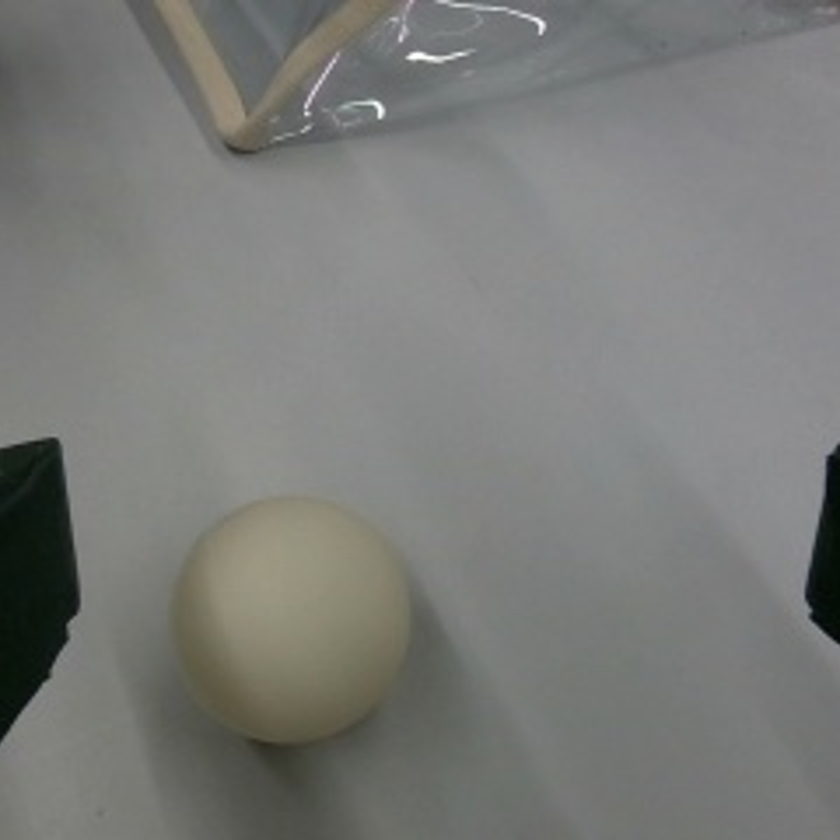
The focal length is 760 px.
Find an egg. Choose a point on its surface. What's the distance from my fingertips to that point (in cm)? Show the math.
Where the fingertips would meet: pixel (436, 463), depth ≈ 11.2 cm
Egg: pixel (292, 617), depth ≈ 11.4 cm
Forward = object depth - fingertip depth = 11.4 - 11.2 = 0.2 cm
Right of the fingertips ≈ -2.1 cm
Down from the fingertips ≈ 2.3 cm
Straight-line distance = √(forward² + right² + down²) = √(0.2² + (-2.1)² + 2.3²) = 3.1 cm
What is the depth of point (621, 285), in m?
0.200
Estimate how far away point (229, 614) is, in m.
0.115
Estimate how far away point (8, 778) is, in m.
0.130
